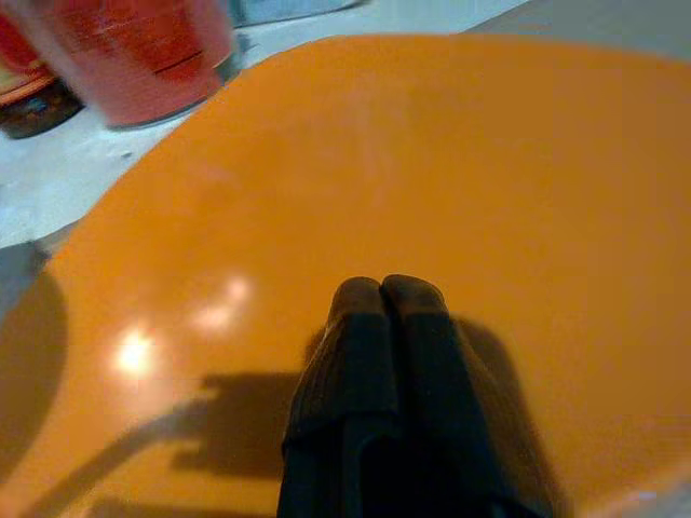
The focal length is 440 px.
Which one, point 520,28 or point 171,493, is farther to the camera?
point 520,28

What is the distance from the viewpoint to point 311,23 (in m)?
0.344

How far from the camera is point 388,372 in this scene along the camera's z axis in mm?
63

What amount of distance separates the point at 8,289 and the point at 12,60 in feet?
0.672

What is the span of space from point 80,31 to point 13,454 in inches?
8.74

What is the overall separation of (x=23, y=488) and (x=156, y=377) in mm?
39

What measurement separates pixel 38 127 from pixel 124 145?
0.101 metres

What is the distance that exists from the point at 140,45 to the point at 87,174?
0.265ft

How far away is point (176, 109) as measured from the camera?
0.278 m

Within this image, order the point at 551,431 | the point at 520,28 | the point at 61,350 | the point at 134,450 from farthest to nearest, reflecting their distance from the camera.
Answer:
the point at 520,28 > the point at 61,350 > the point at 134,450 > the point at 551,431

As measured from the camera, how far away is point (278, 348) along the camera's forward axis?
0.391ft

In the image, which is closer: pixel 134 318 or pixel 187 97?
pixel 134 318

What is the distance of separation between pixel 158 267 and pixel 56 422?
5.9cm

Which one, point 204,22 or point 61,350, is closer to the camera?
point 61,350

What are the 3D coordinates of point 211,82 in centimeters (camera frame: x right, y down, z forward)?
(-9.0, -11.4, 28.2)

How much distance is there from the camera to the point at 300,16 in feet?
1.182

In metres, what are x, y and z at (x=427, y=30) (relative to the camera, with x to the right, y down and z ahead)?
(0.048, -0.144, 0.275)

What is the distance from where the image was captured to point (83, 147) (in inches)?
11.29

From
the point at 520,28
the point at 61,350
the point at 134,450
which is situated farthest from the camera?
the point at 520,28

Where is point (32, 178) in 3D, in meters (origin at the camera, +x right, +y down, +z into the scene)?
(-0.200, -0.050, 0.273)

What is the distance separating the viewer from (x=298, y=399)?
0.221 feet

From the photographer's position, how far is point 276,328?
124mm

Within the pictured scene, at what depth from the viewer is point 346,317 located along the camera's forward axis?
0.074 metres
